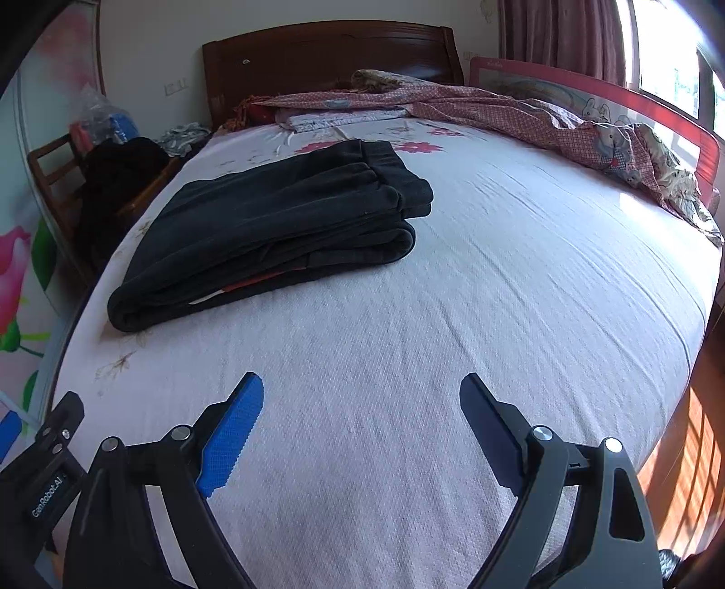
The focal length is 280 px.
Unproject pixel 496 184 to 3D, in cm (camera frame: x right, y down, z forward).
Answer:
(20.1, -18.0, 36.0)

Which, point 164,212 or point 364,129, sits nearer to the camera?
point 164,212

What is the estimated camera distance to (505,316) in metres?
0.188

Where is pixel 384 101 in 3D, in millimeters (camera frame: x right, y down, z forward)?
(87, -822, 919)

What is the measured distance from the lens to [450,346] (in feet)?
0.572

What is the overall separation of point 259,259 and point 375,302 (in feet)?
0.299

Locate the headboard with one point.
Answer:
(326, 55)

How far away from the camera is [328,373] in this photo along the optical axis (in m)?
0.167

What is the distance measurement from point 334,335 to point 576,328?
0.617ft

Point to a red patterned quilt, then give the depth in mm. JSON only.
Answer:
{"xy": [521, 118], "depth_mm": 605}

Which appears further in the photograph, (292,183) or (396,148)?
(396,148)

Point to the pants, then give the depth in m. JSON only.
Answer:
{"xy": [272, 227], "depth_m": 0.188}

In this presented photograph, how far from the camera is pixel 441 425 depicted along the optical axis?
14.0cm

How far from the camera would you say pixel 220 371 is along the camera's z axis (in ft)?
0.552

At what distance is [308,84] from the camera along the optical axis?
132.4cm

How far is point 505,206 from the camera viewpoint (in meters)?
0.309

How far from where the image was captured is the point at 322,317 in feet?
0.649

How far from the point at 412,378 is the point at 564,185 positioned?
48.3cm

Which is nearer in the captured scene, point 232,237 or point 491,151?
point 232,237

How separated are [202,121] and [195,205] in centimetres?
166.8
